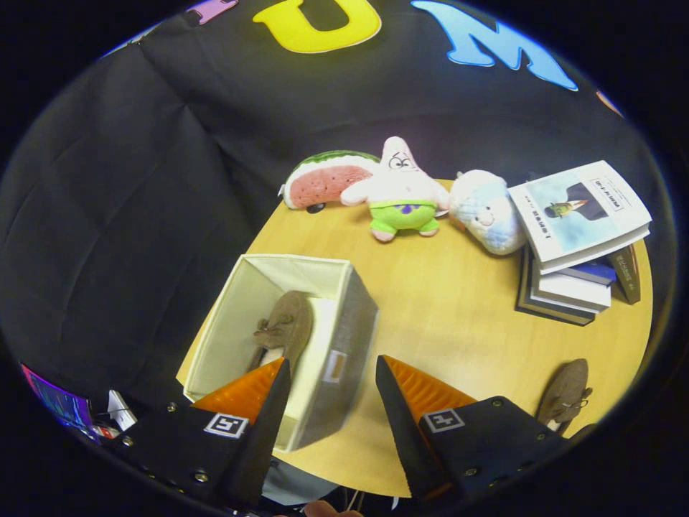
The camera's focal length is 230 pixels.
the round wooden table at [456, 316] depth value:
14 inches
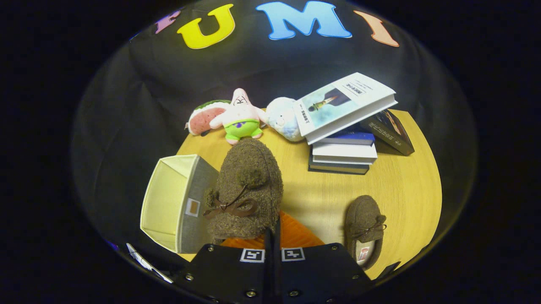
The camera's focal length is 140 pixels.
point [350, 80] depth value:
11 inches
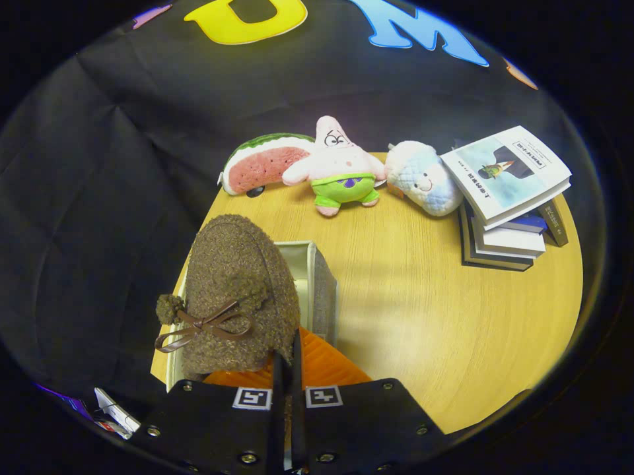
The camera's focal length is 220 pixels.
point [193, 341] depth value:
4 inches
